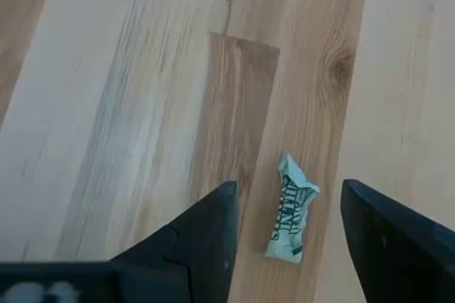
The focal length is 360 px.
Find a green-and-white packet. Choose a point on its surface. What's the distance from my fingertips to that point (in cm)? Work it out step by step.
Where the fingertips would meet: pixel (294, 197), depth ≈ 11.0 cm
Green-and-white packet: pixel (299, 190), depth ≈ 17.1 cm
Ahead = object depth - fingertip depth = 17.1 - 11.0 = 6.1 cm
Right of the fingertips ≈ 0.8 cm
Down from the fingertips ≈ 0.8 cm
Straight-line distance = √(ahead² + right² + down²) = √(6.1² + 0.8² + 0.8²) = 6.2 cm
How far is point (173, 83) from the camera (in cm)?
19.0
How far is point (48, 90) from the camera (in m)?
0.181
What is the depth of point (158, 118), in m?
0.186
